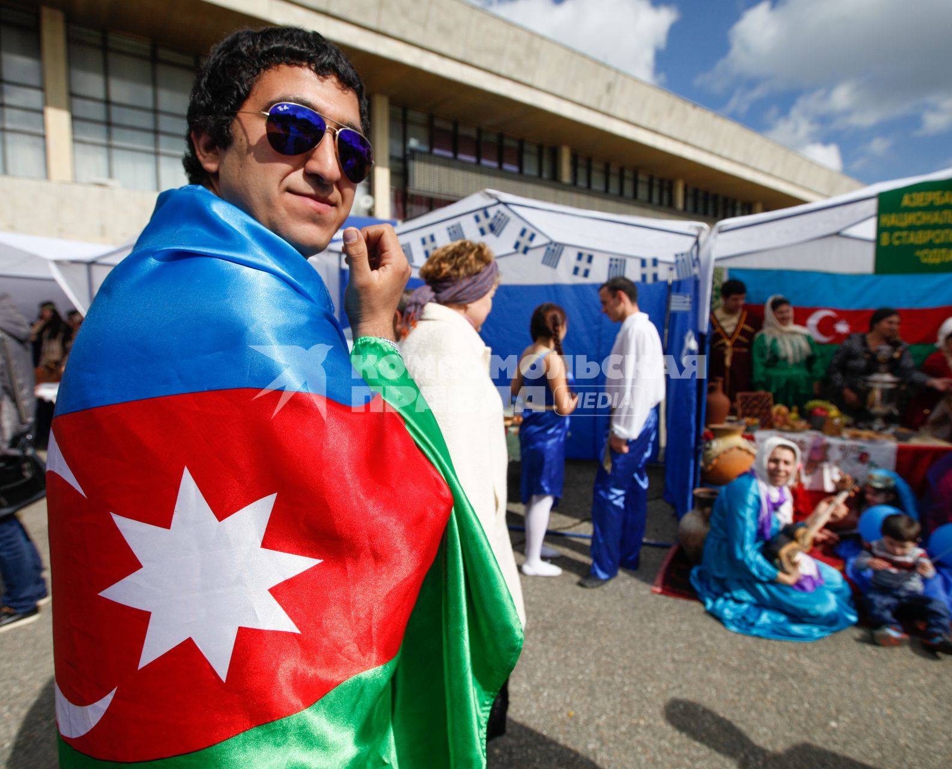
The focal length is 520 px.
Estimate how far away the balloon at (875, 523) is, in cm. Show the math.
Endpoints: (893, 506), (864, 541)
Real span ≈ 31.8 cm
Span in pixels = √((893 - 864)² + (541 - 506)²) = 45 px
Depth = focal length · real span / span in pixels = 520 · 31.8 / 45 = 367.5 cm
